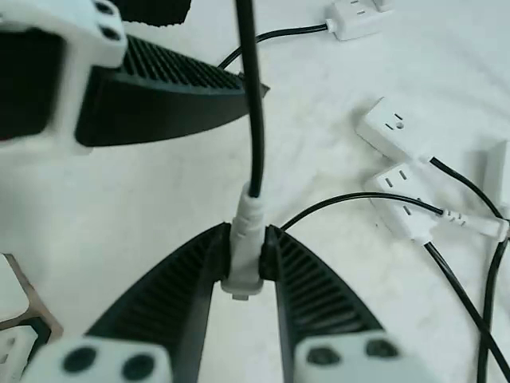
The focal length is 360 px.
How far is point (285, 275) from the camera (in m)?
0.107
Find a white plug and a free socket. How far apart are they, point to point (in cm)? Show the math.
White plug: at (245, 275), depth ≈ 12.9 cm
Free socket: at (392, 127), depth ≈ 27.4 cm
Difference in the image plane ≈ 13.2 cm
Depth difference = 27.4 - 12.9 = 14.5 cm
Total distance = sqrt(difference in the image plane^2 + depth difference^2) = sqrt(13.2^2 + 14.5^2) = 19.6 cm
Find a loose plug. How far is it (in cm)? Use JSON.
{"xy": [472, 226], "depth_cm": 26.0}
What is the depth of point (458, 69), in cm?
31.2
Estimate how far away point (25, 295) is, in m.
0.228
